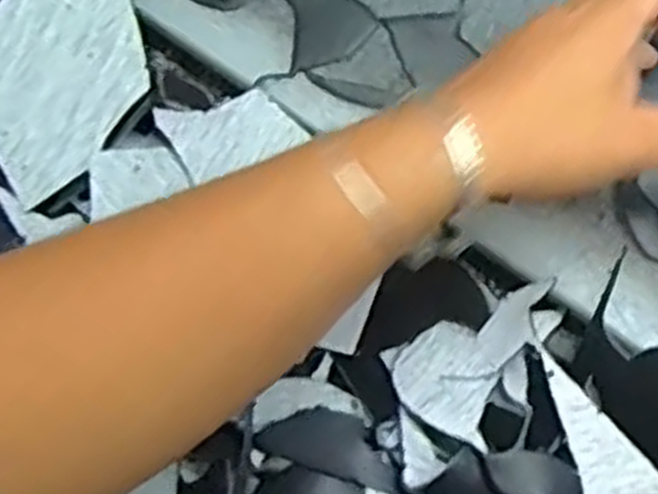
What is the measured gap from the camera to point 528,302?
1.352 feet

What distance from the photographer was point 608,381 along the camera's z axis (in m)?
0.410

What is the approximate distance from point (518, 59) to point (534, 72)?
0.037ft

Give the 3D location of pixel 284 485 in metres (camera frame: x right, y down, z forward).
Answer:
(-0.016, 0.105, 0.423)

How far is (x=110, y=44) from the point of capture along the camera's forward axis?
483 millimetres

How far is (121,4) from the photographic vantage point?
480 mm

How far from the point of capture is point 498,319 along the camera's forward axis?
1.378 ft

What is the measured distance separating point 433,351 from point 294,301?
0.132m

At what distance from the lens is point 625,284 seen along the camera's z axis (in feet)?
1.337

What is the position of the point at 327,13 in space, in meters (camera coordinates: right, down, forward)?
(0.002, -0.118, 0.465)

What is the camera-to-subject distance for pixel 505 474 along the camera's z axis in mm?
390

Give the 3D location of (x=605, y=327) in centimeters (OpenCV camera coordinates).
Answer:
(12.8, 3.8, 40.5)

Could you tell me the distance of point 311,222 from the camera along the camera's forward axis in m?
0.316

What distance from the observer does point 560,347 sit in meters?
0.449

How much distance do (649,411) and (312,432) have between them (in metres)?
0.155
